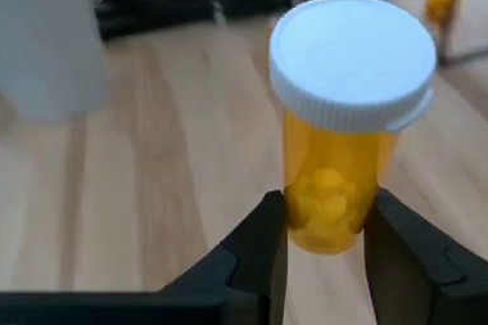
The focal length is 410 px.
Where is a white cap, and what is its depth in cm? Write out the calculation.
Position in the image: (349, 98)
Opposite edges: (270, 63), (434, 63)
Apparent span = 434 − 270 = 164 px
True span ≈ 2.5 cm
Depth = focal length × true span ÷ apparent span = 410 × 2.5 ÷ 164 = 6.2 cm
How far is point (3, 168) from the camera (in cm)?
37.1
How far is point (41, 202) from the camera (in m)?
0.337
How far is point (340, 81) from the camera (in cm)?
6.1
